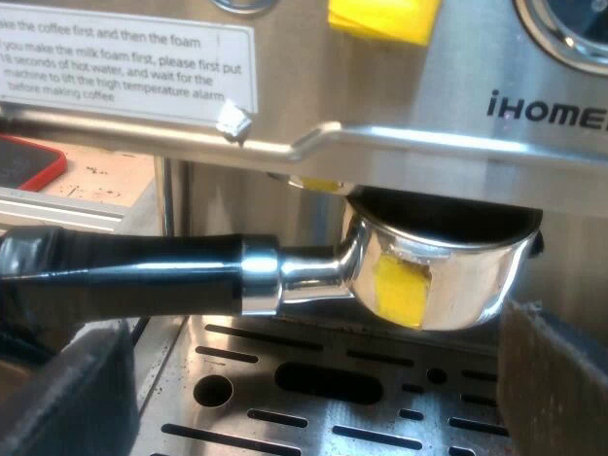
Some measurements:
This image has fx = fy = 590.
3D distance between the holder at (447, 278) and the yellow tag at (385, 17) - 3.9 inches
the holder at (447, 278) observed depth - 7.7 inches
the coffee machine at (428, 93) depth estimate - 5.4 inches
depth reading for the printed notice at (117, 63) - 5.7 inches
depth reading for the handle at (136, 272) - 7.7 inches
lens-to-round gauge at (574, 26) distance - 4.8 inches
